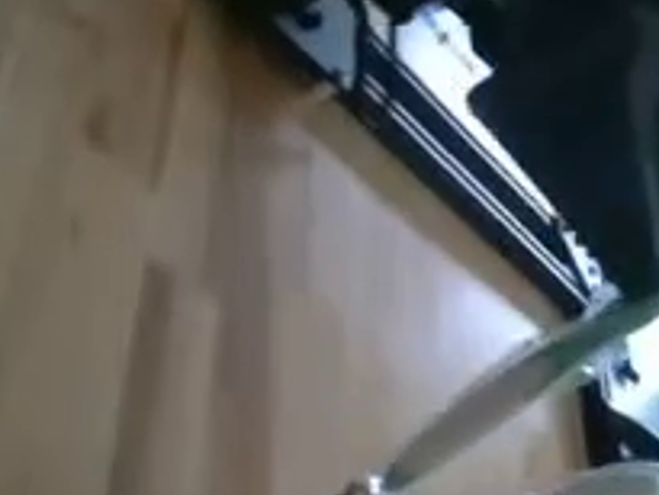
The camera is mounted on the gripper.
The distance from the camera to the spot at x=361, y=191 is 662 mm.
In this image, the depth of the spot at x=313, y=268 is roughly 578 mm.
From the lens, the spot at x=474, y=165 is about 758 mm away.
Along the optical axis, the spot at x=313, y=81 lies beyond the spot at x=159, y=181 by 159 mm.
The depth at the spot at x=110, y=458 is 402 mm.
The distance between the camera and the spot at x=306, y=281 comes out to 567 mm.
A straight line from the spot at x=159, y=181 to the spot at x=361, y=191 would be 186 mm long.
